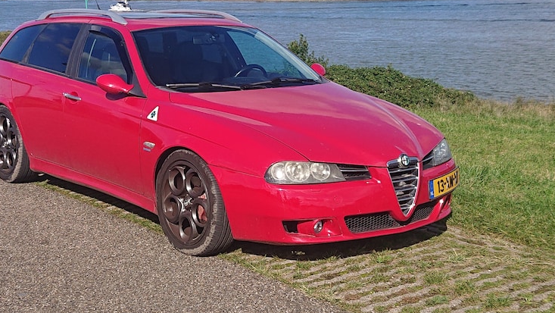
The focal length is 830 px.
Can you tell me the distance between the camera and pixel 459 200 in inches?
299

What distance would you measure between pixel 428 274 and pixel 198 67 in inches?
98.2

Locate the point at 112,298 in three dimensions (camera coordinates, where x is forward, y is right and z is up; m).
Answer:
(4.98, -1.00, -0.85)

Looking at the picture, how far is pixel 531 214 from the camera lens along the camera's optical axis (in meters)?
7.14

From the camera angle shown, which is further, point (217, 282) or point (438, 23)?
point (438, 23)

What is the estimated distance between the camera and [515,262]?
19.1ft

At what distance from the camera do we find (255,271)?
5565 mm

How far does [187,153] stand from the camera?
586 centimetres

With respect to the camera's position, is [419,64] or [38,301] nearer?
[38,301]

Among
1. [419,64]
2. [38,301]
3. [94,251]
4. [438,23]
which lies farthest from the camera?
[438,23]

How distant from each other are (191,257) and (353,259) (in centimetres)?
114

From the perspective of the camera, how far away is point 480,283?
17.5 ft

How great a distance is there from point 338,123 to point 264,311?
1.61 metres

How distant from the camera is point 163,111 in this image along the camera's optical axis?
6.13 m

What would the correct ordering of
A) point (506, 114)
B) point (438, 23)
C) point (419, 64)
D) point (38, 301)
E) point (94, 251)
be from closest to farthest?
point (38, 301) < point (94, 251) < point (506, 114) < point (419, 64) < point (438, 23)

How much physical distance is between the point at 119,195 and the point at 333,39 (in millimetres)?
51287

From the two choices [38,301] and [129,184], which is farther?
[129,184]

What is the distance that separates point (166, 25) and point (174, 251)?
2054 mm

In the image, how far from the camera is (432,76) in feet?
109

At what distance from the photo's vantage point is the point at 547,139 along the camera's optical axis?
12958mm

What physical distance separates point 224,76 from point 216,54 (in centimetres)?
30

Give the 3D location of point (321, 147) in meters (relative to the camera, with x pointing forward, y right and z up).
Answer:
(5.46, 0.29, 0.06)

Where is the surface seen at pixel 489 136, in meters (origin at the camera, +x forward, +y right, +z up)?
(13.20, 3.33, 0.32)
